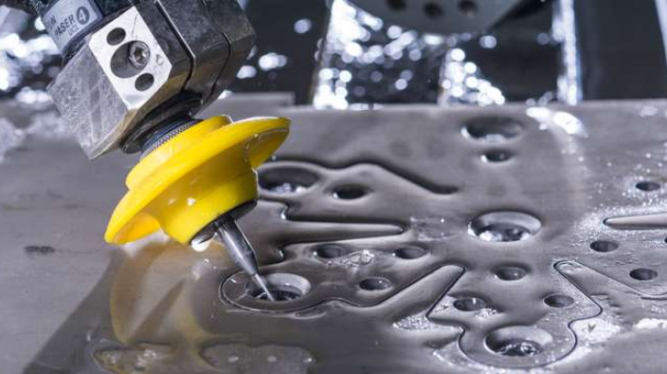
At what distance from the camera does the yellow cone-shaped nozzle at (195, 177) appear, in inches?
23.6
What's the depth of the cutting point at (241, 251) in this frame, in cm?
62.3
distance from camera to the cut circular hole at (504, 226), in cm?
67.6
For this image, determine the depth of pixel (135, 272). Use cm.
65.3
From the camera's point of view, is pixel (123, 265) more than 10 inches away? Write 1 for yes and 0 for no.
1
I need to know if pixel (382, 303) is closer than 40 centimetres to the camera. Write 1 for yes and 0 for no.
0
